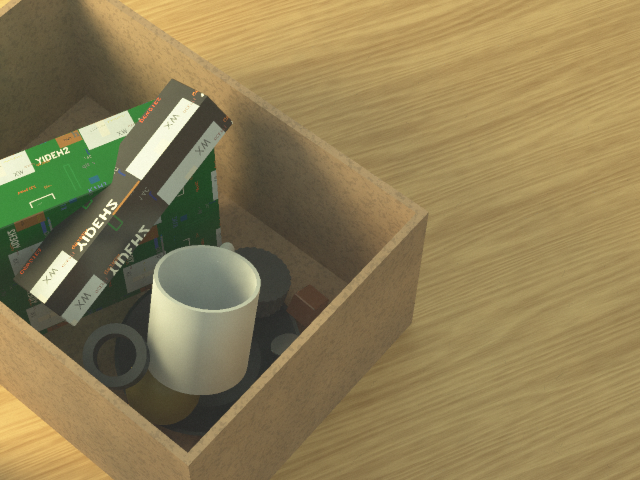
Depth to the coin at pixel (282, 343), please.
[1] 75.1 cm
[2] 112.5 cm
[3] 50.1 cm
[2] 112.5 cm

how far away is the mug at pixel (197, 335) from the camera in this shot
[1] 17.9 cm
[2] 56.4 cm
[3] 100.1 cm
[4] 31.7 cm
[3] 100.1 cm

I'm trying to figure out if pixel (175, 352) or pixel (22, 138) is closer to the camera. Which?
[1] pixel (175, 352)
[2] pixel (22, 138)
[1] pixel (175, 352)

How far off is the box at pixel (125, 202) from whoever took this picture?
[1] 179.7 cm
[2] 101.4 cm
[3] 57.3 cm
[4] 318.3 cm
[2] 101.4 cm

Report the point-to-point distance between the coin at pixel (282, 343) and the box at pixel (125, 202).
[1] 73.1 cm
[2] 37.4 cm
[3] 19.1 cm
[3] 19.1 cm

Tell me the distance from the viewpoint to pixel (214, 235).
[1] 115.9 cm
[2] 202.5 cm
[1] 115.9 cm

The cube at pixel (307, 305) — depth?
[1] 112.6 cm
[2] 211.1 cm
[1] 112.6 cm

